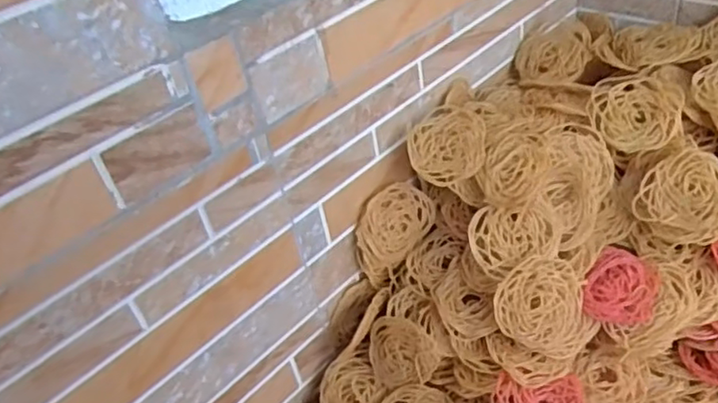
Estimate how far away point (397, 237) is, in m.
0.476
